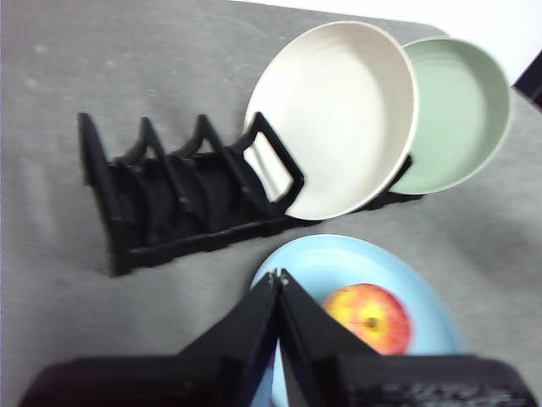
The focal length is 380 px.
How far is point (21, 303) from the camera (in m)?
0.291
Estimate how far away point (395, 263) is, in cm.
41.1
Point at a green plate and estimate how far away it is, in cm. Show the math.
Pixel: (463, 119)
Edges: (448, 187), (460, 40)
Apparent size = sqrt((460 - 448)^2 + (187 - 40)^2) = 147 px
Physical size: about 17.9 cm
Distance from the camera = focal length * physical size / apparent size = 380 * 17.9 / 147 = 46.3 cm
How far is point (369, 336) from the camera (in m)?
0.308
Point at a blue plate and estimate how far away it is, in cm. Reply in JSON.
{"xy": [326, 263], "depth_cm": 39.6}
